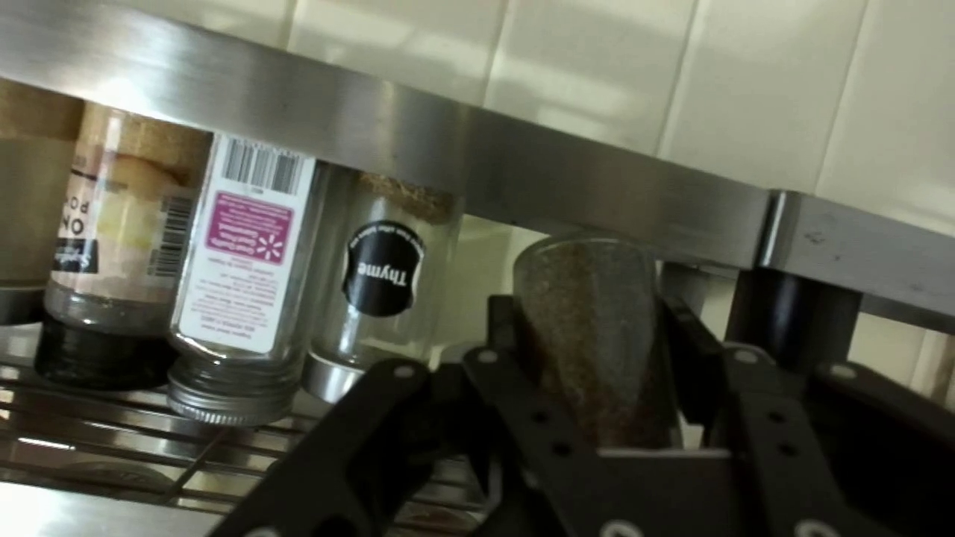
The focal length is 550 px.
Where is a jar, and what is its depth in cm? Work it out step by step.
Pixel: (389, 236)
Endpoints: (316, 280), (438, 306)
Span in the image = √((438 − 316)² + (306 − 280)²) = 125 px
Real span ≈ 4.2 cm
Distance = focal length × real span ÷ span in the image = 550 × 4.2 ÷ 125 = 18.5 cm
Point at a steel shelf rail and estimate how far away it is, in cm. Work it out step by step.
Pixel: (548, 181)
Endpoints: (467, 205), (492, 112)
Span in the image = √((492 − 467)² + (205 − 112)²) = 96 px
Real span ≈ 2.6 cm
Distance = focal length × real span ÷ span in the image = 550 × 2.6 ÷ 96 = 14.9 cm
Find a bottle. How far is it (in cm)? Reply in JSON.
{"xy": [104, 351], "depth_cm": 17.9}
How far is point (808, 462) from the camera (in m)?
0.084
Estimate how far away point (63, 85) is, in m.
0.133
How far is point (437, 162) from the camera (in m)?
0.148
